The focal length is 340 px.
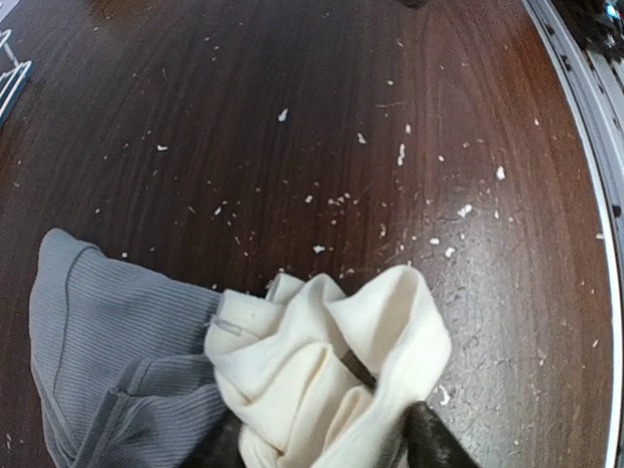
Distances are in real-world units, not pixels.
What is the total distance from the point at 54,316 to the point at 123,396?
0.197 ft

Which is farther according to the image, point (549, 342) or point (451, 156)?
point (451, 156)

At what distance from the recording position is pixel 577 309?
125mm

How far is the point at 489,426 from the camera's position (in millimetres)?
111

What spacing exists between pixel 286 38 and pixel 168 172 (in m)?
0.116

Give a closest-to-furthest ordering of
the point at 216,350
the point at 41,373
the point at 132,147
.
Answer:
the point at 216,350
the point at 41,373
the point at 132,147

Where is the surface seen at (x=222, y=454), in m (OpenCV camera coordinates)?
(-0.021, 0.050, 0.064)

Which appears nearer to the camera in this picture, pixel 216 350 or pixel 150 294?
pixel 216 350

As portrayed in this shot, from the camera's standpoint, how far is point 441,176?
0.154 metres

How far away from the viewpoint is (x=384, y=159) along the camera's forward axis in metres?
0.158

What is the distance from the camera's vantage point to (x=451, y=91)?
0.571 ft

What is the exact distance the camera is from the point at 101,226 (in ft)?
0.510

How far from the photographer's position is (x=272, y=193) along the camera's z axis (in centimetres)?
15.5

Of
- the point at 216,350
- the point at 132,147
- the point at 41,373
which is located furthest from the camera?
the point at 132,147

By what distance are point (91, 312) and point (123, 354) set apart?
23 mm

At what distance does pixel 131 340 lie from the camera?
12.3cm

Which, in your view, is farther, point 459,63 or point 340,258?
point 459,63

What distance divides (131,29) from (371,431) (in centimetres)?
31.5

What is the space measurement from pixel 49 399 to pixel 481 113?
27.3 centimetres

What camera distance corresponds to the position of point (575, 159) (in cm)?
15.5

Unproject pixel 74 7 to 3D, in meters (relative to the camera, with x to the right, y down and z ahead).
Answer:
(-0.273, -0.261, 0.264)

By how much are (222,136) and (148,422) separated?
13.8 cm

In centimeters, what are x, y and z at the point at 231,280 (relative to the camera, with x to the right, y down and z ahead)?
(-3.4, 2.0, 14.1)
